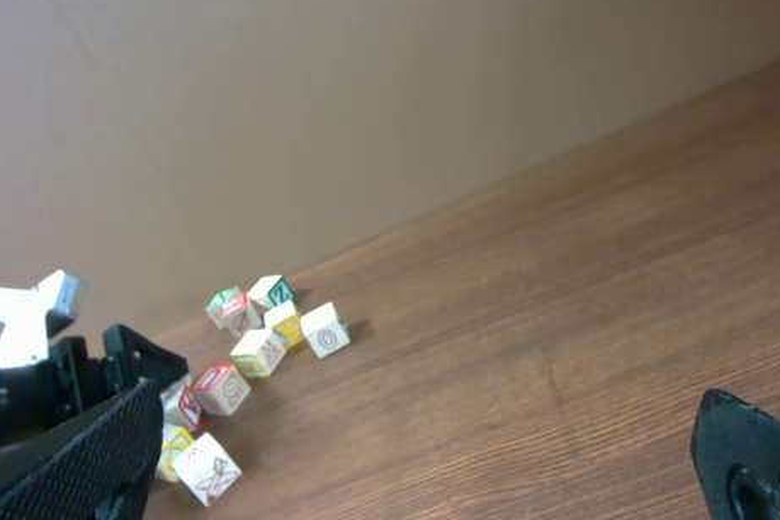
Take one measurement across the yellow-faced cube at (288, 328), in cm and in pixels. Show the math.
Physical size ~ 3.9 cm
Edge pixels: (275, 306), (297, 343)
Size in pixels = sqrt((297 - 275)**2 + (343 - 306)**2) = 43 px
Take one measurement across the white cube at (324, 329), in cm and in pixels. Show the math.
Physical size ~ 3.9 cm
Edge pixels: (313, 310), (335, 349)
Size in pixels = sqrt((335 - 313)**2 + (349 - 310)**2) = 45 px
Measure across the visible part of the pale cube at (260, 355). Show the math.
Physical size ~ 4.1 cm
Edge pixels: (242, 337), (274, 369)
Size in pixels = sqrt((274 - 242)**2 + (369 - 337)**2) = 45 px
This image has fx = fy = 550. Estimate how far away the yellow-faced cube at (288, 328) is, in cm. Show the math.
Depth = focal length * physical size / size in pixels = 550 * 3.9 / 43 = 49.9 cm
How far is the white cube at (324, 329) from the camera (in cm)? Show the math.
Depth = focal length * physical size / size in pixels = 550 * 3.9 / 45 = 47.7 cm
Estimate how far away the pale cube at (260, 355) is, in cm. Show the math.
Depth = focal length * physical size / size in pixels = 550 * 4.1 / 45 = 50.1 cm
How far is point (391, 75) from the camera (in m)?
0.579
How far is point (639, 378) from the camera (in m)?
0.316
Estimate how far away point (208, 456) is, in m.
0.367
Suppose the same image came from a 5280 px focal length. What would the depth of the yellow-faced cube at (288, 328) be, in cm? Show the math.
Depth = focal length * physical size / size in pixels = 5280 * 3.9 / 43 = 478.9 cm
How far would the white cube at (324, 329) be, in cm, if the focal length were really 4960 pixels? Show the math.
Depth = focal length * physical size / size in pixels = 4960 * 3.9 / 45 = 429.9 cm
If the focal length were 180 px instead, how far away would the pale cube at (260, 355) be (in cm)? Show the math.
Depth = focal length * physical size / size in pixels = 180 * 4.1 / 45 = 16.4 cm
